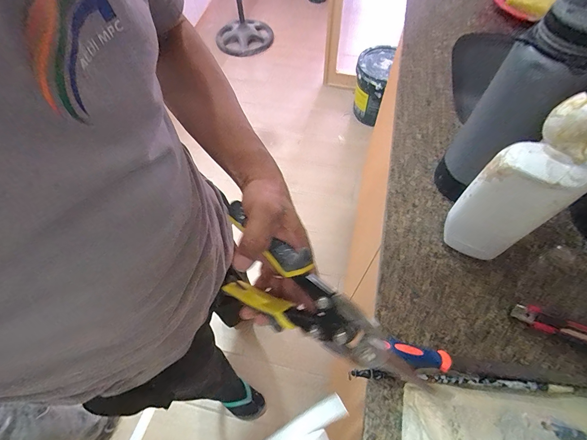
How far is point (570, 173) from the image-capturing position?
0.292m

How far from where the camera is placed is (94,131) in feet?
0.627

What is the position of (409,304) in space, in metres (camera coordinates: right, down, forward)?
(0.161, 0.117, 0.427)

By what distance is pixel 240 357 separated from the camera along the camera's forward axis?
121.0cm

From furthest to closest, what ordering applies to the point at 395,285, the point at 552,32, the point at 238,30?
the point at 238,30, the point at 395,285, the point at 552,32

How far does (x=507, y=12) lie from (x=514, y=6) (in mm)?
48

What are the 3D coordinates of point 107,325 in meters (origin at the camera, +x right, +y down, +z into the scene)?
(-0.157, 0.089, 0.257)

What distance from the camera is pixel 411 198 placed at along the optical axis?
1.669 feet

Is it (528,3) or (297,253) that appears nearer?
(297,253)

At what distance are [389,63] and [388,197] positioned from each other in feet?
4.343

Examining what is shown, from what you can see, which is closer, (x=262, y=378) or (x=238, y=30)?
(x=262, y=378)

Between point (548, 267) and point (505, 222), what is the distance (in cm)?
15.8

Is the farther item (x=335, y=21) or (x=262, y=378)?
(x=335, y=21)

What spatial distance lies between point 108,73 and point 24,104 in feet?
0.174

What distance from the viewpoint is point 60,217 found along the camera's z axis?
0.191m

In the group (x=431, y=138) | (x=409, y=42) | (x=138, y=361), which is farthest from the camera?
(x=409, y=42)

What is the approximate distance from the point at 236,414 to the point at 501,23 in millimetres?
1428

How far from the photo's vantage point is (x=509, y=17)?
69.3 cm

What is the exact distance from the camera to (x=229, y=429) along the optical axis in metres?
1.118

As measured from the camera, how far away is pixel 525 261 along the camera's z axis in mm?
456

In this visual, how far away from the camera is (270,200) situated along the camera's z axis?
285 millimetres

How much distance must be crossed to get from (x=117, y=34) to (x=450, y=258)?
47.0 centimetres

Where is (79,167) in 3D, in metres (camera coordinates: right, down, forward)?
(-0.133, -0.033, 0.191)
